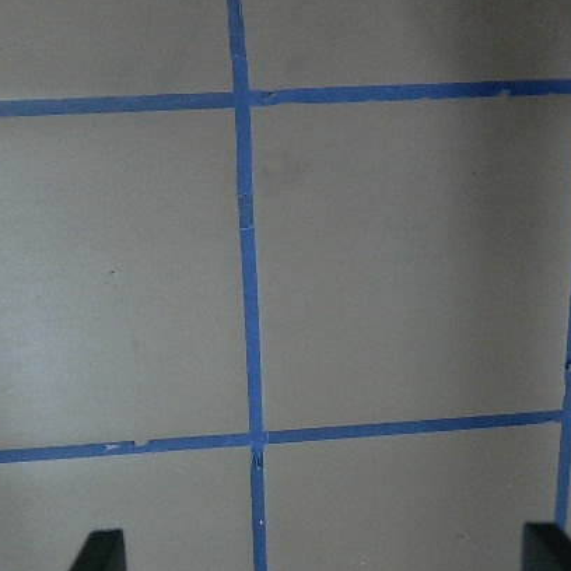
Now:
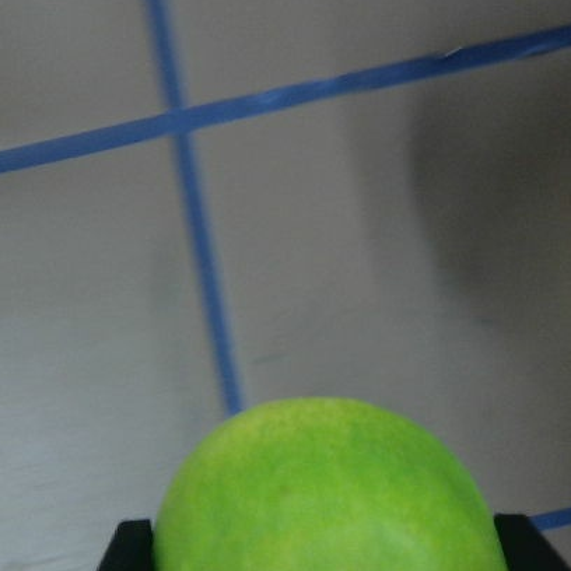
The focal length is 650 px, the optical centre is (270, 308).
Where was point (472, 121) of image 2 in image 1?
out of view
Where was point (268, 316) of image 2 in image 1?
out of view
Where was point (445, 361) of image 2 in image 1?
out of view
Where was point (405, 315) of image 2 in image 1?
out of view
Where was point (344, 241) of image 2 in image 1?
out of view
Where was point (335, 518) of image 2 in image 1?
out of view
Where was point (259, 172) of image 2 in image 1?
out of view
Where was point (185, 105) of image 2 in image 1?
out of view
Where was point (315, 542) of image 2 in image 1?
out of view
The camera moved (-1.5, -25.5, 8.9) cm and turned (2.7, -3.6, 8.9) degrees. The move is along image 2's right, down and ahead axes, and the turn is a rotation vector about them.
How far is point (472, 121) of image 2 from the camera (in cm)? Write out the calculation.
In image 1: out of view, so can't triangulate
Depth by eye ≈ 30.1 cm
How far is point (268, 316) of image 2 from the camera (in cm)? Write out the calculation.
In image 1: out of view, so can't triangulate
Depth by eye ≈ 31.3 cm
